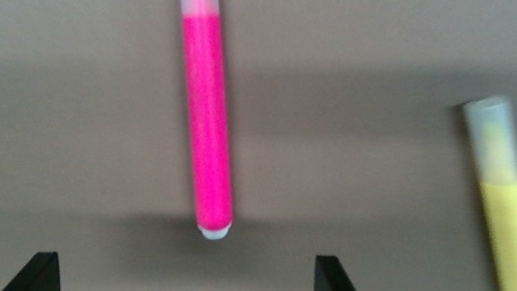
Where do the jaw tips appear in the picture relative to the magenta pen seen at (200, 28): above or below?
The jaw tips appear below the magenta pen seen at (200, 28) in the picture.
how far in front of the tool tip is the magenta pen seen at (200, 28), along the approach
I'd say 1.8 centimeters.
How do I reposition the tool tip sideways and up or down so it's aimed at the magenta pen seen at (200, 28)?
I'd say 0.3 centimeters right and 8.9 centimeters up.
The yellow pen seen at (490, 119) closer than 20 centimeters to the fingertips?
Yep.
